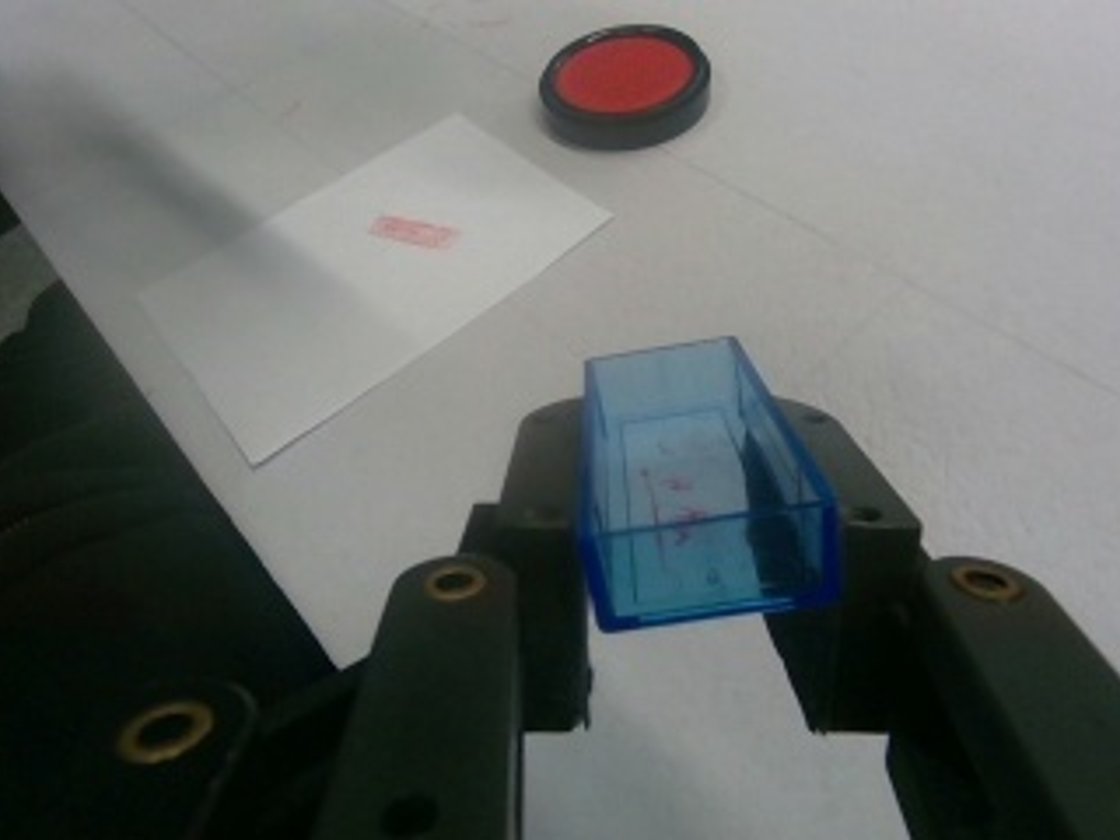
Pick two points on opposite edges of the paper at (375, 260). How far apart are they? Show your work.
Physical span ≈ 14.3 cm
Opposite edges: (197, 380), (523, 162)
Span in pixels = √((523 − 197)² + (380 − 162)²) = 392 px
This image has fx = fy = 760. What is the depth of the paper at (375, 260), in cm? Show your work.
Distance from the camera = focal length × physical span ÷ span in pixels = 760 × 14.3 ÷ 392 = 27.7 cm
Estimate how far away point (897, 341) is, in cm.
22.9
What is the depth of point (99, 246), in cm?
29.9
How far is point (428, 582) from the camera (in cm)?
7.3
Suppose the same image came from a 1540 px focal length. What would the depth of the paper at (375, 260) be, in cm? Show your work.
Distance from the camera = focal length × physical span ÷ span in pixels = 1540 × 14.3 ÷ 392 = 56.2 cm
